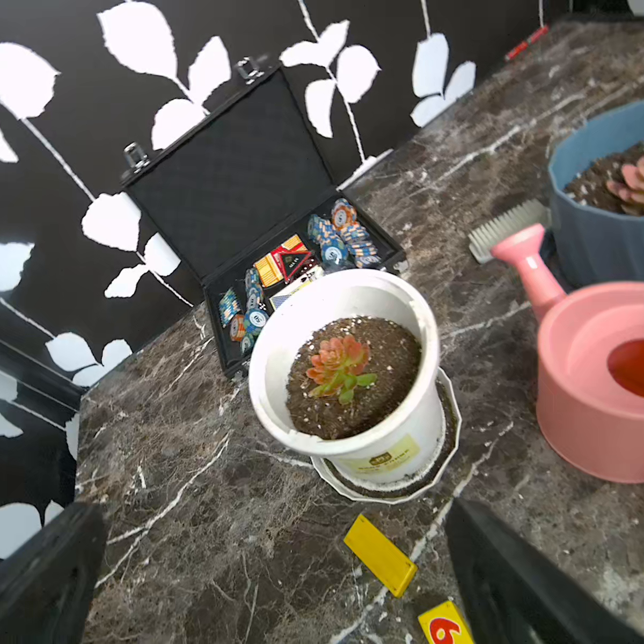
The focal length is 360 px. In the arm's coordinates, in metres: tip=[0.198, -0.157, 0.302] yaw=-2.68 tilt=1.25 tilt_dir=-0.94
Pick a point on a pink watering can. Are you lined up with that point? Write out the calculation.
Pink watering can: pixel (642, 354)
Going straight down, the gripper lands at: (435, 612)
Error right in the picture: about 0.168 m
Error up in the picture: about 0.104 m
Picture right, in the arm's axes = (cos(yaw), sin(yaw)) = (cos(-2.68), sin(-2.68)) = (-0.895, -0.445)
Picture up, in the arm's axes = (-sin(yaw), cos(yaw)) = (0.445, -0.895)
Move = error right * picture right + error up * picture up = 0.168 * (-0.895, -0.445) + 0.104 * (0.445, -0.895) = (-0.104, -0.168) m
Goal = tip + move = (0.198, -0.157) + (-0.104, -0.168) = (0.094, -0.325) m
Distance to move = sqrt((-0.104)^2 + (-0.168)^2) = 0.198 m
Lined up (within 0.02 m)? 0.198 >= 0.02, so no
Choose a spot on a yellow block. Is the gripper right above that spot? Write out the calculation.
Yellow block: pixel (391, 566)
Going straight down, the gripper lands at: (435, 612)
Error right in the picture: about -0.030 m
Error up in the picture: about 0.030 m
Picture right, in the arm's axes = (cos(yaw), sin(yaw)) = (cos(-2.68), sin(-2.68)) = (-0.895, -0.445)
Picture up, in the arm's axes = (-sin(yaw), cos(yaw)) = (0.445, -0.895)
Move = error right * picture right + error up * picture up = -0.030 * (-0.895, -0.445) + 0.030 * (0.445, -0.895) = (0.040, -0.013) m
Goal = tip + move = (0.198, -0.157) + (0.040, -0.013) = (0.238, -0.170) m
Distance to move = sqrt(0.040^2 + (-0.013)^2) = 0.042 m
Lined up (within 0.02 m)? 0.042 >= 0.02, so no
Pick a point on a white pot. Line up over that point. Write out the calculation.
White pot: pixel (395, 450)
Going straight down, the gripper lands at: (435, 612)
Error right in the picture: about 0.004 m
Error up in the picture: about 0.094 m
Picture right, in the arm's axes = (cos(yaw), sin(yaw)) = (cos(-2.68), sin(-2.68)) = (-0.895, -0.445)
Picture up, in the arm's axes = (-sin(yaw), cos(yaw)) = (0.445, -0.895)
Move = error right * picture right + error up * picture up = 0.004 * (-0.895, -0.445) + 0.094 * (0.445, -0.895) = (0.038, -0.086) m
Goal = tip + move = (0.198, -0.157) + (0.038, -0.086) = (0.236, -0.243) m
Distance to move = sqrt(0.038^2 + (-0.086)^2) = 0.094 m
Already lined up (within 0.02 m)? 0.094 >= 0.02, so no
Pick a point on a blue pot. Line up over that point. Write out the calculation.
Blue pot: pixel (613, 247)
Going straight down, the gripper lands at: (435, 612)
Error right in the picture: about 0.207 m
Error up in the picture: about 0.201 m
Picture right, in the arm's axes = (cos(yaw), sin(yaw)) = (cos(-2.68), sin(-2.68)) = (-0.895, -0.445)
Picture up, in the arm's axes = (-sin(yaw), cos(yaw)) = (0.445, -0.895)
Move = error right * picture right + error up * picture up = 0.207 * (-0.895, -0.445) + 0.201 * (0.445, -0.895) = (-0.096, -0.272) m
Goal = tip + move = (0.198, -0.157) + (-0.096, -0.272) = (0.102, -0.429) m
Distance to move = sqrt((-0.096)^2 + (-0.272)^2) = 0.288 m
Already lined up (within 0.02 m)? 0.288 >= 0.02, so no
